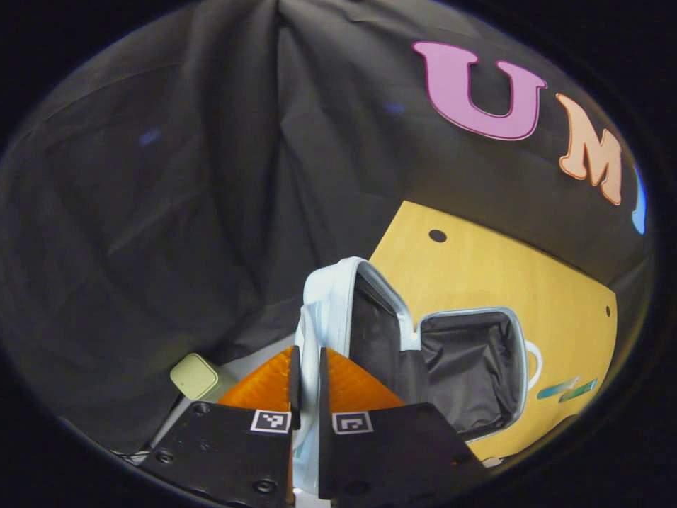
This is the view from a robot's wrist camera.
(1) Estimate how far from the lens the point at (289, 313) is. A rough figure will do. Say it as you would aloud.
Solution: nine hundred eighty-five millimetres
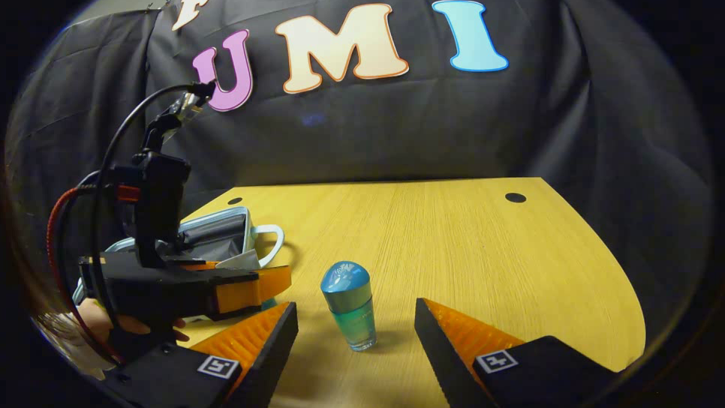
(2) Estimate how far from the lens the point at (374, 378) is. A rough figure will do. Say it as you would aloud.
Solution: one hundred eighty-nine millimetres
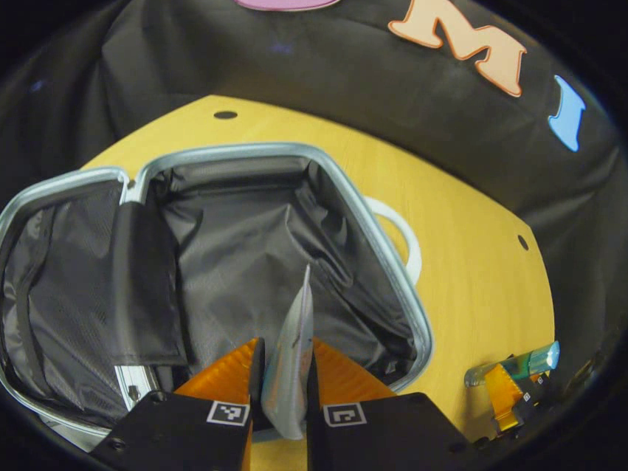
(3) Estimate how far from the lens the point at (485, 231) is. A rough figure will do. Say it as you would aloud.
Solution: four hundred forty-one millimetres
